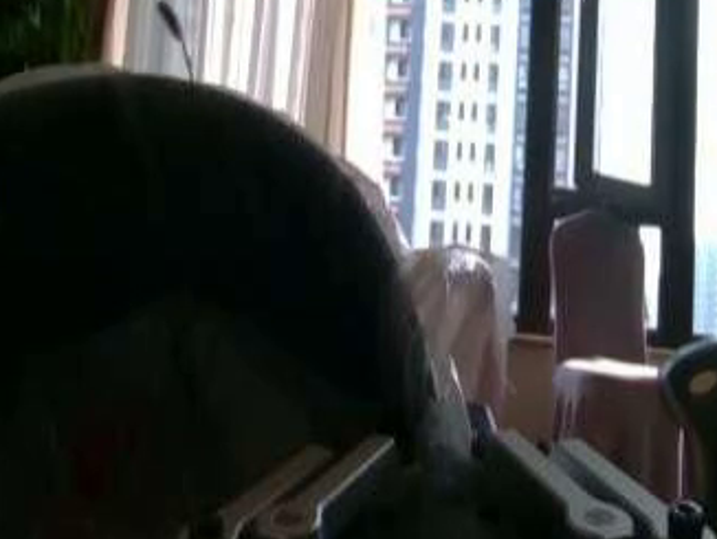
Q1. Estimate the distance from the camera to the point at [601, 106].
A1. 10.3ft

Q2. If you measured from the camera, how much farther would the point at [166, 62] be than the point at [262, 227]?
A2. 10.0ft

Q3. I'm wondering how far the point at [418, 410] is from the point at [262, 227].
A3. 0.2ft

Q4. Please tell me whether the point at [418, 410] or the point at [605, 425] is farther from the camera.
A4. the point at [605, 425]

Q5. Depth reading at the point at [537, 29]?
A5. 10.7ft

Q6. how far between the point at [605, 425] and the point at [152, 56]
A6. 7.5ft

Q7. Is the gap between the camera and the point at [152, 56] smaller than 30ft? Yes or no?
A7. yes

